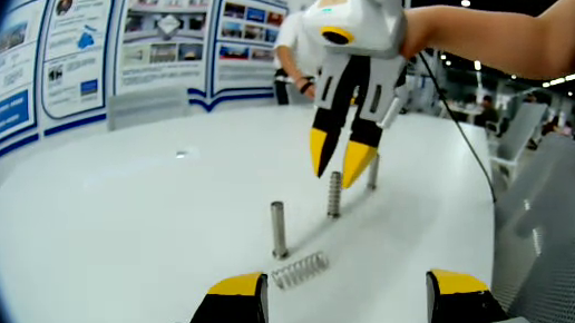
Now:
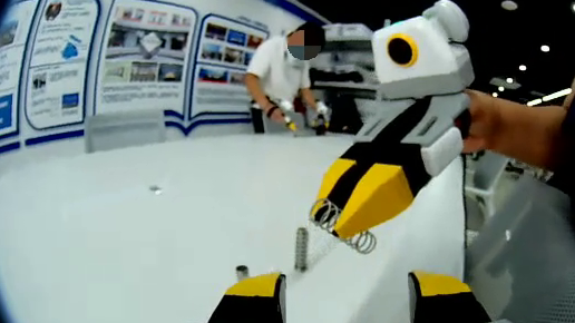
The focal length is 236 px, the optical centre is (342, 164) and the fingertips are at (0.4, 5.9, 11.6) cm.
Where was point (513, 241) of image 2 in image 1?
[534, 207]
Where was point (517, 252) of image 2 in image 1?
[543, 211]
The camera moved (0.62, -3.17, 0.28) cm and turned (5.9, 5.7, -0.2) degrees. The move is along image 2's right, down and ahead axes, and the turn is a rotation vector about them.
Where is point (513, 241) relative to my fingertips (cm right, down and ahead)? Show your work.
In image 1: (534, 207)
Lens distortion: too large to triangulate
Depth by eye ≈ 24.4 cm
Right of the camera ≈ 22.9 cm
Down from the camera ≈ 10.3 cm
Offset = (right, down, depth) - fingertips = (22.9, 10.3, 24.4) - (0.4, 5.9, 11.6) = (22.5, 4.4, 12.8) cm
Is that point where the fingertips would close? no
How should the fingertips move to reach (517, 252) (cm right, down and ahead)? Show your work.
In image 1: (543, 211)
Lens distortion: too large to triangulate
Depth by eye ≈ 22.0 cm
Right of the camera ≈ 21.8 cm
Down from the camera ≈ 11.0 cm
Offset = (right, down, depth) - fingertips = (21.8, 11.0, 22.0) - (0.4, 5.9, 11.6) = (21.4, 5.1, 10.4) cm
Is that point where the fingertips would close? no
